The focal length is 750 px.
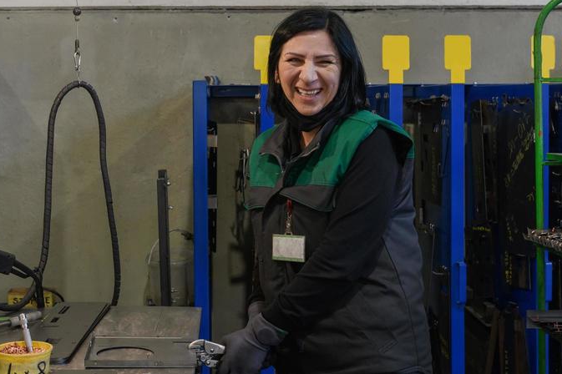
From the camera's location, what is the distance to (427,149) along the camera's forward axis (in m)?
3.28

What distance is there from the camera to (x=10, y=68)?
3.39 m

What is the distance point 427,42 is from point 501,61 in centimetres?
36

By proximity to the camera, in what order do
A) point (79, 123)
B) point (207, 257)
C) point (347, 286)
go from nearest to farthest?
point (347, 286) < point (207, 257) < point (79, 123)

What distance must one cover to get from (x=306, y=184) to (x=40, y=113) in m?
2.00

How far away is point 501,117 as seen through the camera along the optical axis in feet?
10.2

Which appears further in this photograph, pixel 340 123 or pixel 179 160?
pixel 179 160

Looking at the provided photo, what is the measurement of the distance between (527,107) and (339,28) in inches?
53.1

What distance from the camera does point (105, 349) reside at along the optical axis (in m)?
1.89

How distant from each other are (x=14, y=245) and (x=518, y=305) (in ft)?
7.38

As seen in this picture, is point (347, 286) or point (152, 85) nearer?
point (347, 286)

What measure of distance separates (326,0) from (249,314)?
1.92m

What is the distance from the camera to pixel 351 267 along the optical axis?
1.76 metres

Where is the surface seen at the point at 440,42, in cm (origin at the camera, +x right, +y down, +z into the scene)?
(75, -69, 358)

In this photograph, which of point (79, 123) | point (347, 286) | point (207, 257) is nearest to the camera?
point (347, 286)

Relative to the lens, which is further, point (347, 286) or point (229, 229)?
point (229, 229)

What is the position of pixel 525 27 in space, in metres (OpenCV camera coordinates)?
(1.16, -0.77, 3.61)

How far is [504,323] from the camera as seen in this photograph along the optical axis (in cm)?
321

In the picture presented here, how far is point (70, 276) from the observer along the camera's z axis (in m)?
3.50

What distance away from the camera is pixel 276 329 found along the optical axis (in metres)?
1.83

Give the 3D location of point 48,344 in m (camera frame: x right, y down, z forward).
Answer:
(-0.55, 0.37, 1.74)

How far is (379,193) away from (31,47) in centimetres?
224

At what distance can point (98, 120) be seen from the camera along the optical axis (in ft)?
10.4
